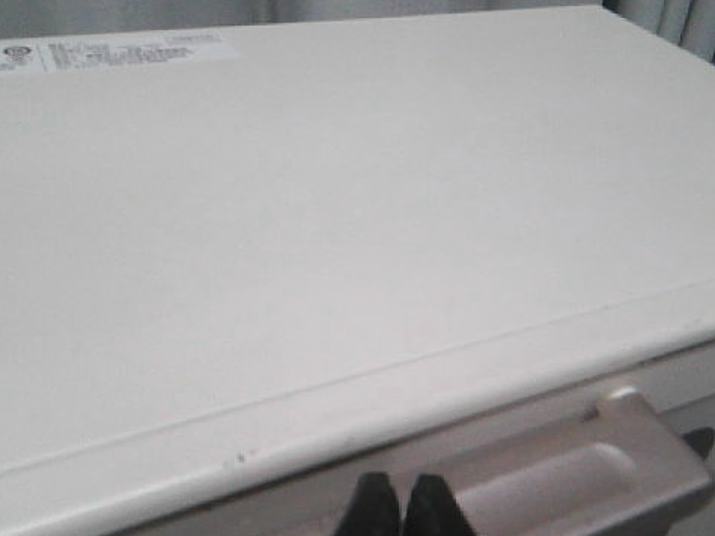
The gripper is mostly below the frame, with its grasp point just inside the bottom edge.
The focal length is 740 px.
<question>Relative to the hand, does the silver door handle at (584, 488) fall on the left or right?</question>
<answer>Right.</answer>
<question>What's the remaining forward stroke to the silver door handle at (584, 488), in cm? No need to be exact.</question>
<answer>2 cm.</answer>
